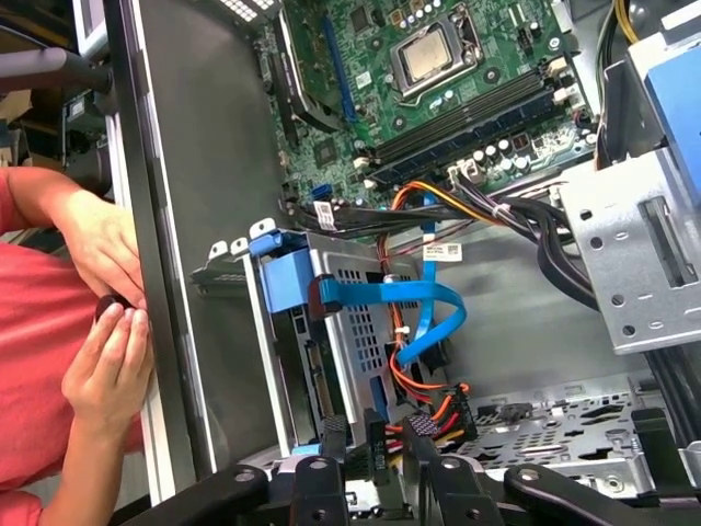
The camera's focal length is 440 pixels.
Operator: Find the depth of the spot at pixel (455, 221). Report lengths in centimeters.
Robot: 28.8 cm
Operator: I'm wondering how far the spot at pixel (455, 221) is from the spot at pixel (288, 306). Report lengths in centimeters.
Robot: 13.1 cm
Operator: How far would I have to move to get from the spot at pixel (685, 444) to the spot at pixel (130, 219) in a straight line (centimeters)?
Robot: 57.0 cm
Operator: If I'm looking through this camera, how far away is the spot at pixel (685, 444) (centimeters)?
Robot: 14.0 cm
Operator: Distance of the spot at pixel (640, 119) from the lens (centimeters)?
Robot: 17.0 cm
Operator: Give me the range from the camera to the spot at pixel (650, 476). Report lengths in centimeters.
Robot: 13.4 cm
